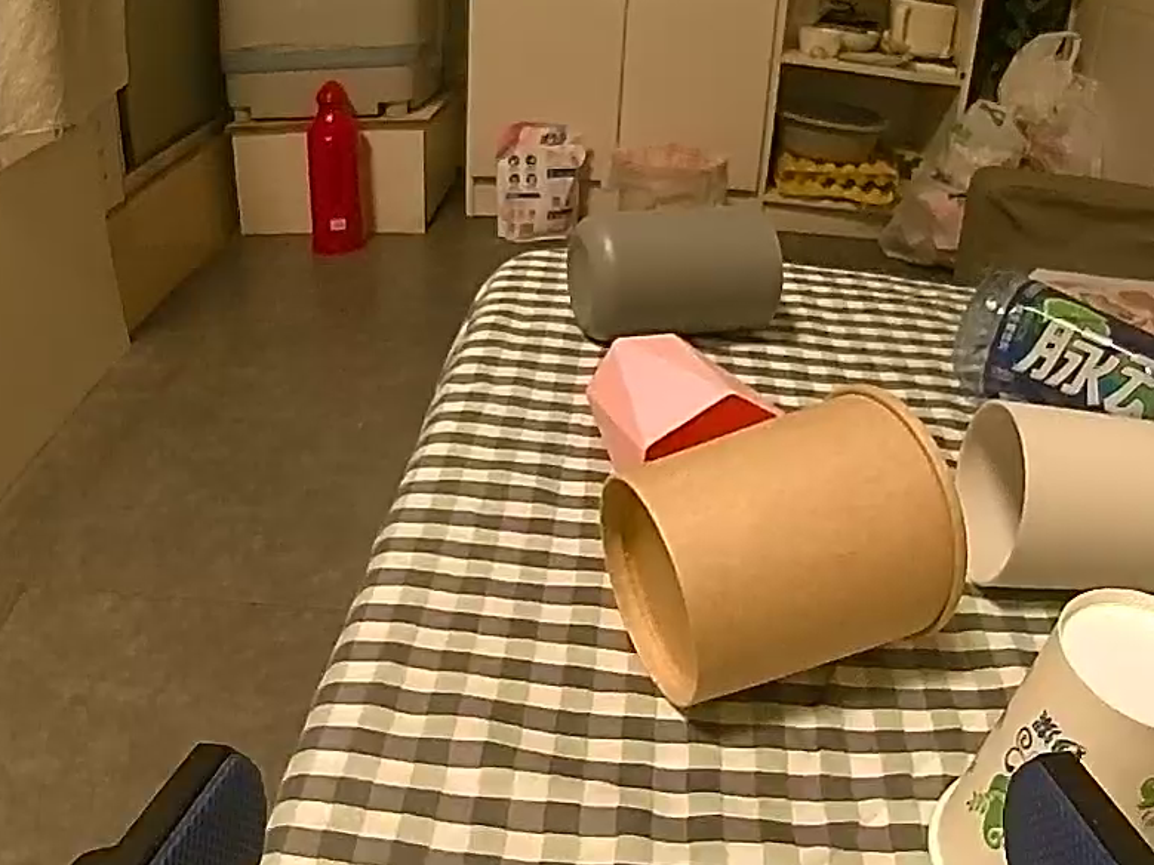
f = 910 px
Question: Before the grasp: does the brown kraft-paper tub at (x=793, y=544) fit within a 100 mm grip aperture?
A. Yes
B. No
Answer: A. Yes

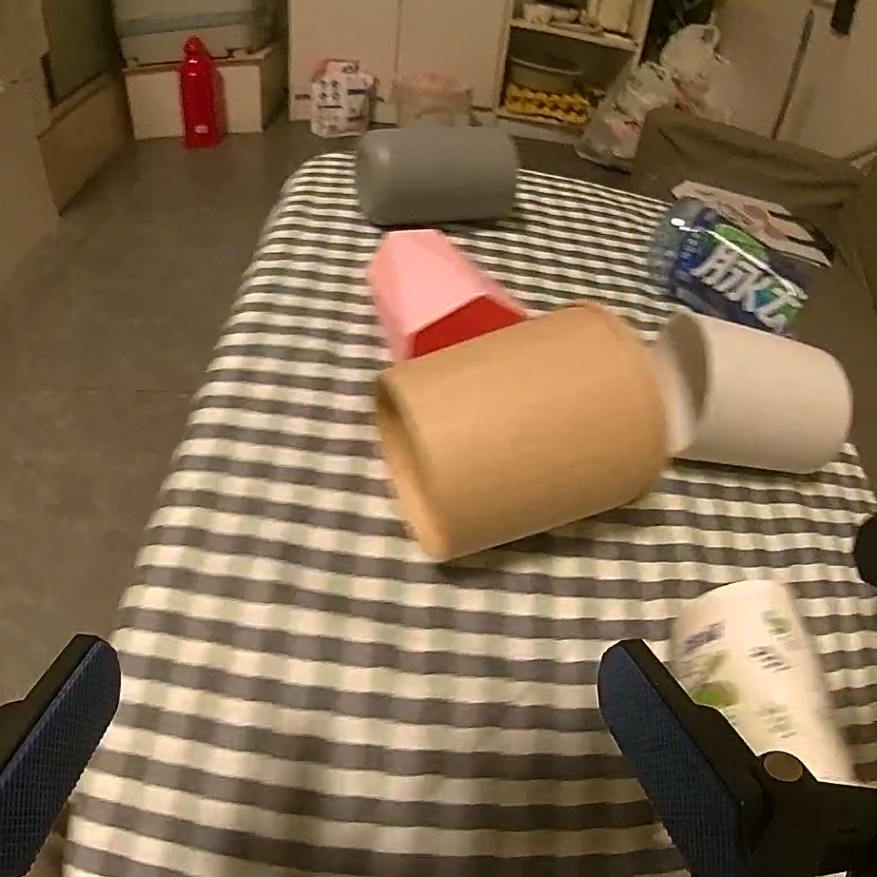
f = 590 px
Question: Before the grasp: does the brown paper cup at (x=529, y=428) fit within a 33 mm grip aperture?
A. Yes
B. No
Answer: B. No

